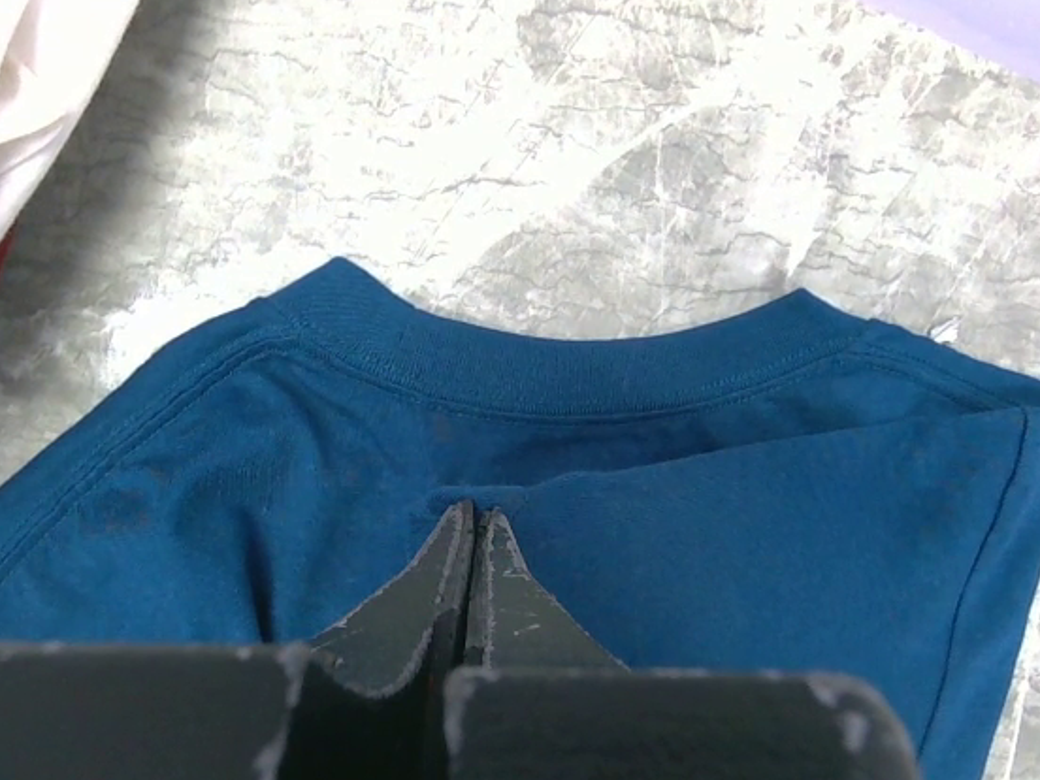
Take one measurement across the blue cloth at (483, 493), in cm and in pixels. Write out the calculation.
True size ≈ 27.5 cm
Endpoints: (90, 413), (1028, 604)
Size in pixels = √((1028 - 90)² + (604 - 413)²) = 957 px
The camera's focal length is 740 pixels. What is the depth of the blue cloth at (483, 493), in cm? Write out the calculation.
Distance = focal length · true size / size in pixels = 740 · 27.5 / 957 = 21.3 cm
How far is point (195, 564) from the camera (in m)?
0.195
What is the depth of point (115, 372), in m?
0.205
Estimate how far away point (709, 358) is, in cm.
22.3
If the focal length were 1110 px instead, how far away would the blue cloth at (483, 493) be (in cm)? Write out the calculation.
Distance = focal length · true size / size in pixels = 1110 · 27.5 / 957 = 31.9 cm
